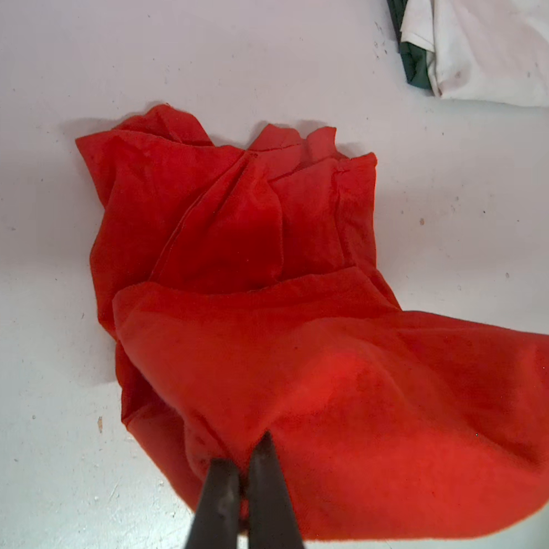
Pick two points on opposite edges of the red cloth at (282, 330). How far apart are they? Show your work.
True size ≈ 28.7 cm
Edge pixels: (88, 168), (512, 523)
Size in pixels = √((512 - 88)² + (523 - 168)²) = 553 px
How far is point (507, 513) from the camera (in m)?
0.127
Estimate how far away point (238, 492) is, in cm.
7.5
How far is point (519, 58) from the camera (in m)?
0.446
